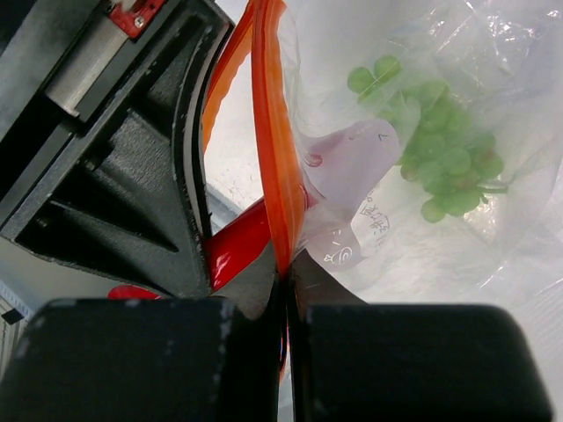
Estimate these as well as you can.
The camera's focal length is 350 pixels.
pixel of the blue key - no blue key in this image
measured depth of the grapes - 11.4 inches
far object the spot at pixel (405,368) vs the spot at pixel (167,103) - the spot at pixel (167,103)
zip-top bag position in the image - (413,264)
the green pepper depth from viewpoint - not in the image
the spot at pixel (526,303)-the spot at pixel (142,28) closer to camera - the spot at pixel (142,28)
